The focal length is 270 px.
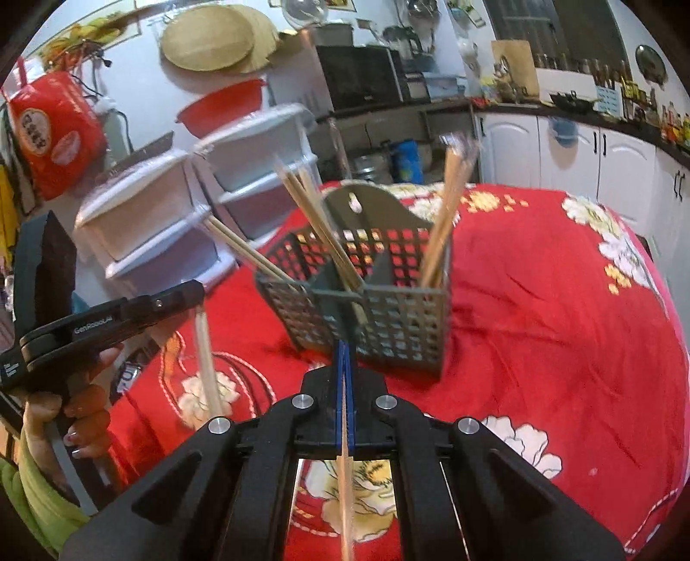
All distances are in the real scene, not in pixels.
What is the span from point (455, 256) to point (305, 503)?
0.341m

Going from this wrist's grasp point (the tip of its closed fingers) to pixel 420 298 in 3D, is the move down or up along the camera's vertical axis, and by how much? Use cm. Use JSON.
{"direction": "up", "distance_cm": 2.6}

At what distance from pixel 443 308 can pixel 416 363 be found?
78mm

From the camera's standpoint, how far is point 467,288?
293 millimetres

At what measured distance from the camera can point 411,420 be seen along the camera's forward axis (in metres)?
0.069

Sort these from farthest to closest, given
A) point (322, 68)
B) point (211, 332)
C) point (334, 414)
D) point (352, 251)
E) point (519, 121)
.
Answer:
point (519, 121), point (322, 68), point (211, 332), point (352, 251), point (334, 414)

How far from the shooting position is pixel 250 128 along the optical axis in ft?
1.853

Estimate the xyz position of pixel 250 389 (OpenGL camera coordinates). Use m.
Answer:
(-0.104, -0.120, -0.272)

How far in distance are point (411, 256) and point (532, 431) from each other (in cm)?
19.5

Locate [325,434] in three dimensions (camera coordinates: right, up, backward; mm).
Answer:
(-5, -44, -69)

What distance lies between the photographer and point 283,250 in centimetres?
27.9

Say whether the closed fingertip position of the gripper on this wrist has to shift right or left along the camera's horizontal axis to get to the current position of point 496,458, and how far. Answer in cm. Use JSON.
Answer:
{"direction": "right", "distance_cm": 4.0}

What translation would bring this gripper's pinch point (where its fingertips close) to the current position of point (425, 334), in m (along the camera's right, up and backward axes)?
(0.065, -0.004, -0.073)

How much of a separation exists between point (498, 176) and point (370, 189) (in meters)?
1.689

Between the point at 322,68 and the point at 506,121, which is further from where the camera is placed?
the point at 506,121

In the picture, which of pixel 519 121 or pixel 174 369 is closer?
pixel 174 369

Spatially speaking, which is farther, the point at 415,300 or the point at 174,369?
the point at 174,369

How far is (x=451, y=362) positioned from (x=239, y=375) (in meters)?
0.240

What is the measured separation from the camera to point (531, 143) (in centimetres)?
109.9

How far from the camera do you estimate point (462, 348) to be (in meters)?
0.239

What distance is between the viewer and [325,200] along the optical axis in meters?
0.243

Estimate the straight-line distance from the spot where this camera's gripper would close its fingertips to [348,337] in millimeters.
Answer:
125

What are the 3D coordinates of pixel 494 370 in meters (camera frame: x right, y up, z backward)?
(0.140, -0.080, -0.205)

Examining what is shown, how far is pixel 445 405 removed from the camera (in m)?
0.201

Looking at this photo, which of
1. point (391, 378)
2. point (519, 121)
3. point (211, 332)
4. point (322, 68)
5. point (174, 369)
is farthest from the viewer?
point (519, 121)

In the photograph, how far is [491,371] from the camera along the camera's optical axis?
0.206 meters

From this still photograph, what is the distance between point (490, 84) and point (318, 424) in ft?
7.482
